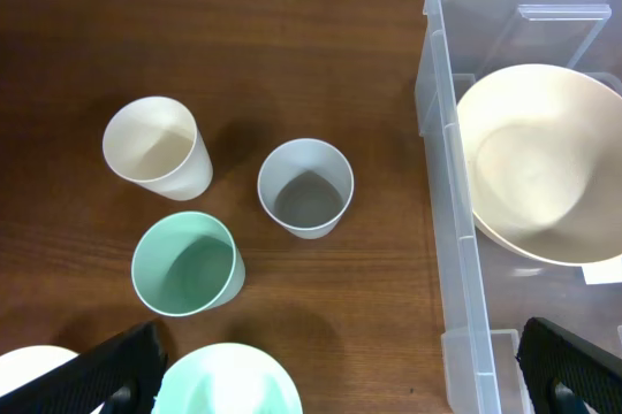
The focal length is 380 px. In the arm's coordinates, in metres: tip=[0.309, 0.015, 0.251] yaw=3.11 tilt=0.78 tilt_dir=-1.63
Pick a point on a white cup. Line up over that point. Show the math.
White cup: at (156, 155)
Going straight down, the gripper lands at: (335, 335)
Offset right in the picture: about -0.176 m
Offset up in the picture: about 0.162 m
Picture right, in the arm's axes = (cos(yaw), sin(yaw)) = (cos(3.11), sin(3.11)) = (-1.000, 0.032)
Picture up, in the arm's axes = (-sin(yaw), cos(yaw)) = (-0.032, -1.000)
Move = offset right * picture right + offset up * picture up = -0.176 * (-1.000, 0.032) + 0.162 * (-0.032, -1.000) = (0.171, -0.168) m
Target = tip + move = (0.309, 0.015) + (0.171, -0.168) = (0.480, -0.153) m
Distance to move = sqrt(0.171^2 + (-0.168)^2) = 0.240 m
Lined up to begin with (within 0.02 m)? 0.240 >= 0.02, so no
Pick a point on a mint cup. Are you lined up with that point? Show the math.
Mint cup: at (187, 260)
Going straight down, the gripper lands at: (335, 335)
Offset right in the picture: about -0.139 m
Offset up in the picture: about 0.065 m
Picture right, in the arm's axes = (cos(yaw), sin(yaw)) = (cos(3.11), sin(3.11)) = (-1.000, 0.032)
Picture up, in the arm's axes = (-sin(yaw), cos(yaw)) = (-0.032, -1.000)
Move = offset right * picture right + offset up * picture up = -0.139 * (-1.000, 0.032) + 0.065 * (-0.032, -1.000) = (0.137, -0.069) m
Target = tip + move = (0.309, 0.015) + (0.137, -0.069) = (0.446, -0.054) m
Distance to move = sqrt(0.137^2 + (-0.069)^2) = 0.153 m
Lined up (within 0.02 m)? 0.153 >= 0.02, so no
